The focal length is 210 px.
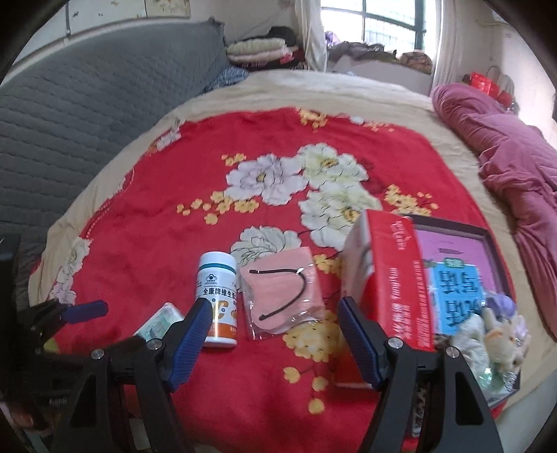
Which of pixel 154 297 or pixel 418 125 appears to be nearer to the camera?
pixel 154 297

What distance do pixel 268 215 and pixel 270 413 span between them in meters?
0.269

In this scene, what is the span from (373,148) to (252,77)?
1.180m

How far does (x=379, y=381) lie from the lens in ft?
0.202

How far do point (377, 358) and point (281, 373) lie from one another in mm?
158

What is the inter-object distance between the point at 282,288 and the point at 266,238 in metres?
0.088

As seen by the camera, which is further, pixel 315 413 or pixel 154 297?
pixel 154 297

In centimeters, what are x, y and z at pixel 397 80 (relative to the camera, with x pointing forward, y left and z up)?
(178.3, -153.6, 206.8)

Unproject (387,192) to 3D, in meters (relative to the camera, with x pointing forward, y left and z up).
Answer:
(0.361, -0.213, 0.099)

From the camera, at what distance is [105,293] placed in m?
0.252

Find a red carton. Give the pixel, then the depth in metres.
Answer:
[393,279], 0.167 metres

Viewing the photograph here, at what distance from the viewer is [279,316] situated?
0.222m

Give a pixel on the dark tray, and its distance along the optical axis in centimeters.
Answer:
(449, 223), 27.4 centimeters

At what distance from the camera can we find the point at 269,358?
0.679ft

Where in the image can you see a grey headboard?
[70,115]

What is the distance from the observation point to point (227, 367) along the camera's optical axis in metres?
0.199

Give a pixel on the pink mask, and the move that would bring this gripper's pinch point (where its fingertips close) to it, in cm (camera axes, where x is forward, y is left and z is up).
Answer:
[282,293], offset (10.8, -0.6, -1.9)

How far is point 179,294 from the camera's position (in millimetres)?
255

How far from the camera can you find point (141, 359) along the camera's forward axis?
6.2cm

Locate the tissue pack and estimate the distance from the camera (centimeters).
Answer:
(160, 322), 21.0 centimeters

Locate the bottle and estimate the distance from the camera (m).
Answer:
[218,300], 0.215 m

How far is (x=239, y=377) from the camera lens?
191mm

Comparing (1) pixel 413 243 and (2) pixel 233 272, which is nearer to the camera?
(1) pixel 413 243
